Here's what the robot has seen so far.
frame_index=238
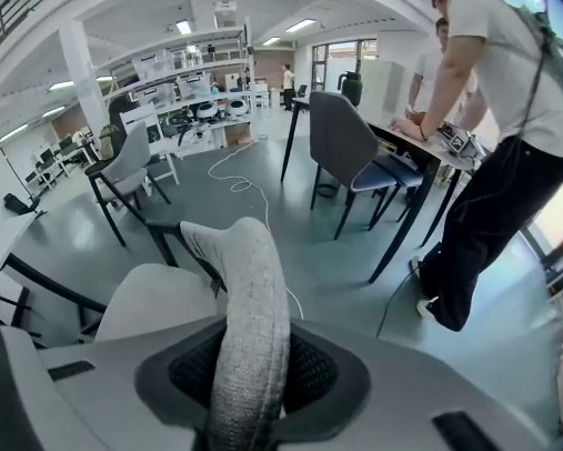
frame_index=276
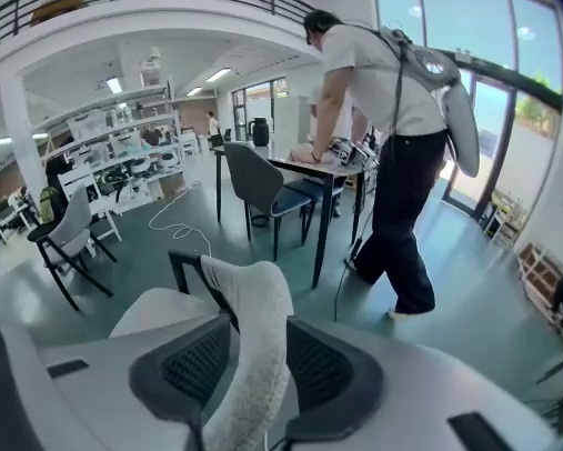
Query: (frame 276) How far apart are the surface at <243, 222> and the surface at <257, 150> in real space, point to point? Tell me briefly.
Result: roughly 82.1 centimeters
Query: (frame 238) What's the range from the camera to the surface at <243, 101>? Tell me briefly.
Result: Depth: 211.0 centimeters.
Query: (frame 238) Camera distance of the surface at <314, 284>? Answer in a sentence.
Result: It's about 93.1 centimeters away.
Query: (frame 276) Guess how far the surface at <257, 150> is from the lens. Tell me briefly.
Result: Depth: 113.8 centimeters.
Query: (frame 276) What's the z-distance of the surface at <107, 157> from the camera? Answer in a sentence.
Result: The depth is 158.3 centimeters.
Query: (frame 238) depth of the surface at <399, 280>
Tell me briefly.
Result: 95.8 centimeters or so.
